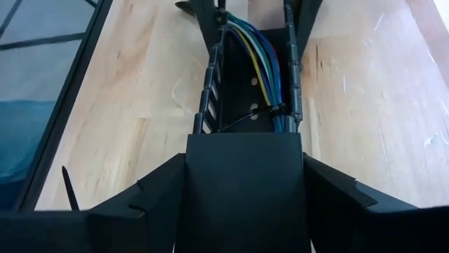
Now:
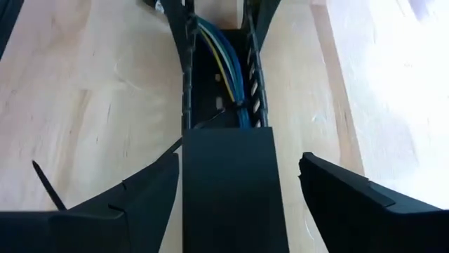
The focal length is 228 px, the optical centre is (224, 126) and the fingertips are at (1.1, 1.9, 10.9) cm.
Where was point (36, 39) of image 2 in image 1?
[104, 73]
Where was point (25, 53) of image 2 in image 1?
[95, 87]
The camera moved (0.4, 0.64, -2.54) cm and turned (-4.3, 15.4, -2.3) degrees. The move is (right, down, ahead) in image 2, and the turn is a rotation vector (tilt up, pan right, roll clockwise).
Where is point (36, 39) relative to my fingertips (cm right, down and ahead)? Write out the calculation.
Match in image 1: (104, 73)
Lens distortion: small
With the camera's turn undone = (104, 73) rotated by (4.3, -15.4, 2.3) degrees = (9, 33)
Shift in x = 9 - 36 = -27 px
Pixels from centre = 9 - 224 = -215 px
Depth = (focal length · move right - pixels from centre · move ahead) / shift = (228 · 0.4 - (-215) · (-2.54)) / (-27) = (91.2 - 546.1) / (-27) = -454.9 / (-27) = 16.8 cm
Right of the camera ≈ -14.1 cm
Down from the camera ≈ -6.6 cm
From the fingertips = (right, down, depth) - fingertips = (-14.1, -6.6, 16.8) - (1.1, 1.9, 10.9) = (-15.2, -8.5, 5.9) cm
Between the fingers? no
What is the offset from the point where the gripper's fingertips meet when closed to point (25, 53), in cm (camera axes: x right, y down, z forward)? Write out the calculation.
Match in image 1: (95, 87)
Lens distortion: small
With the camera's turn undone = (95, 87) rotated by (4.3, -15.4, 2.3) degrees = (-4, 50)
Shift in x = -4 - 25 = -29 px
Pixels from centre = -4 - 224 = -228 px
Depth = (focal length · move right - pixels from centre · move ahead) / shift = (228 · 0.4 - (-228) · (-2.54)) / (-29) = (91.2 - 579.12) / (-29) = -487.92 / (-29) = 16.8 cm
Right of the camera ≈ -14.9 cm
Down from the camera ≈ -5.5 cm
From the fingertips = (right, down, depth) - fingertips = (-14.9, -5.5, 16.8) - (1.1, 1.9, 10.9) = (-16.0, -7.4, 5.9) cm
Between the fingers? no
